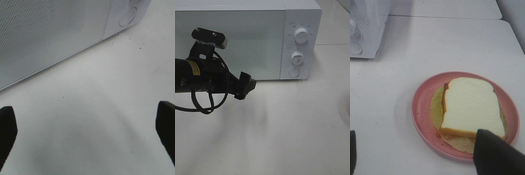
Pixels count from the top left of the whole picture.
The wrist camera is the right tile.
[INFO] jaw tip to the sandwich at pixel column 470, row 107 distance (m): 0.277
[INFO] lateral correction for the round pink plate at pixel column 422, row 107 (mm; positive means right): 19
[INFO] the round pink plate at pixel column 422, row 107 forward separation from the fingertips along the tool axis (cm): 28.9
